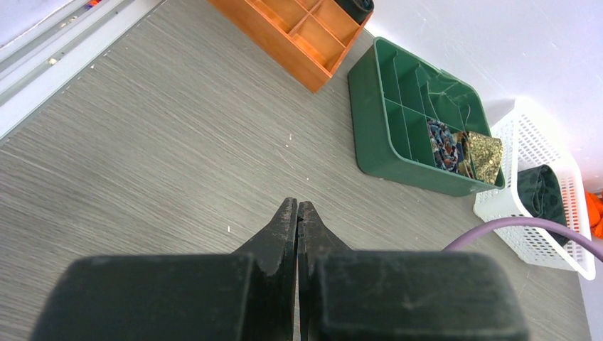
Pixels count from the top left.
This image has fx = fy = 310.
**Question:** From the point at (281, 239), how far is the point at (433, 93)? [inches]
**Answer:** 25.4 in

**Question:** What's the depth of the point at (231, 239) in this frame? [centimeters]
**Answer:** 35.0 cm

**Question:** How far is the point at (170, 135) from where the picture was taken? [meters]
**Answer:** 0.356 m

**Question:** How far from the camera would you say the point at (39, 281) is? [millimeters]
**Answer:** 253 mm

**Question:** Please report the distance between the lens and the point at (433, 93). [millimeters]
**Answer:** 643 mm

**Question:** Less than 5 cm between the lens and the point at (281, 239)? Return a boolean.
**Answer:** False

